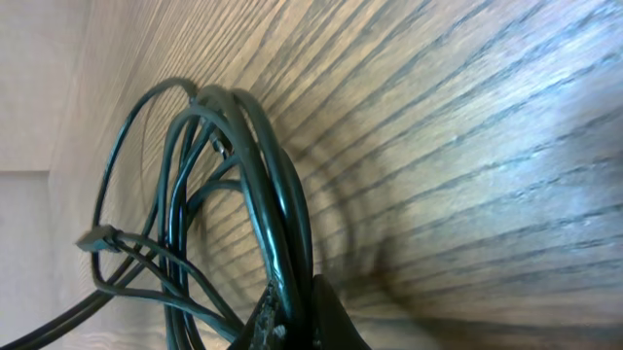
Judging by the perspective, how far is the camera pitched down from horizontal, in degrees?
45 deg
